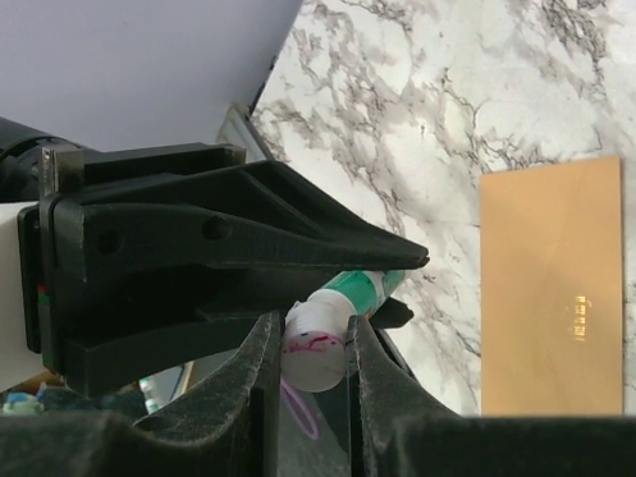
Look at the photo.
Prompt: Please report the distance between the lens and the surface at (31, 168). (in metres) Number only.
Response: 0.193

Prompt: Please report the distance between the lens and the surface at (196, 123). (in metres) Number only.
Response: 0.737

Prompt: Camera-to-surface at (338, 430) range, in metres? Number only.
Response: 0.540

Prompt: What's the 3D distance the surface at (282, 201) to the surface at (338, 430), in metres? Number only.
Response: 0.413

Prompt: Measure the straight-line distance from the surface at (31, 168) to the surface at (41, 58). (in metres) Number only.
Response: 0.476

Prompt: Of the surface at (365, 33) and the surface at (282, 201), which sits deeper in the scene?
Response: surface at (365, 33)

